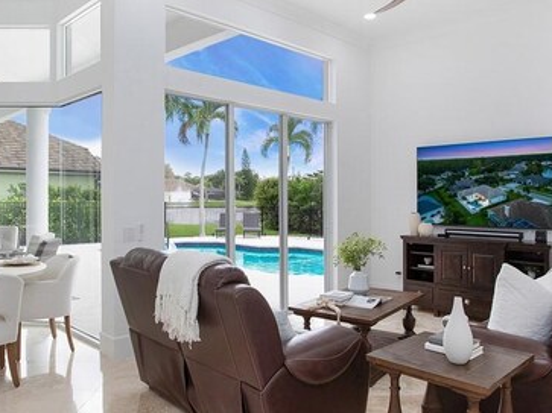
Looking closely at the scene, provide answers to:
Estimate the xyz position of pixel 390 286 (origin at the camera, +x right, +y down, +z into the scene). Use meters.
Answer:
(1.46, 1.02, 6.29)

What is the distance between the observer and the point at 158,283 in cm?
261

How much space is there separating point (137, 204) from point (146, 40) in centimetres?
138

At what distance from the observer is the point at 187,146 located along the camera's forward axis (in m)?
4.53

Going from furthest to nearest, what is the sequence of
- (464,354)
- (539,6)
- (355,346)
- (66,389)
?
(539,6), (66,389), (355,346), (464,354)

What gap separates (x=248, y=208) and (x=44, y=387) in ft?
8.26

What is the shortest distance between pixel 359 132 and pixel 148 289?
4247 millimetres

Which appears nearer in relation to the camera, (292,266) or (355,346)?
(355,346)

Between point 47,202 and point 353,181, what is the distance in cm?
357

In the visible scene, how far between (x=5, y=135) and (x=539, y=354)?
5.01m

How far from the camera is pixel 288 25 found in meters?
5.34

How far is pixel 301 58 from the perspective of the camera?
5700mm

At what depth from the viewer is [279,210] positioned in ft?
18.1

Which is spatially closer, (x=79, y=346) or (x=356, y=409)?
(x=356, y=409)

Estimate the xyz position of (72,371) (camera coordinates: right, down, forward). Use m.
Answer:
(-1.51, 1.22, 3.64)

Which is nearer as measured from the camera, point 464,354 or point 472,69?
point 464,354

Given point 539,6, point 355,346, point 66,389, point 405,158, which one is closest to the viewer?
point 355,346

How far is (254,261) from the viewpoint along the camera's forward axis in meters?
5.31

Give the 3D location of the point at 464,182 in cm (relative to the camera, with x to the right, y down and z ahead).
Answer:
(215, -28, 555)

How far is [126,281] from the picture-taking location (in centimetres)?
295

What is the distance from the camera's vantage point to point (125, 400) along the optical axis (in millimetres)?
3126

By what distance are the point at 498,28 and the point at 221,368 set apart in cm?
497

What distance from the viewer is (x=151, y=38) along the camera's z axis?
13.3 ft
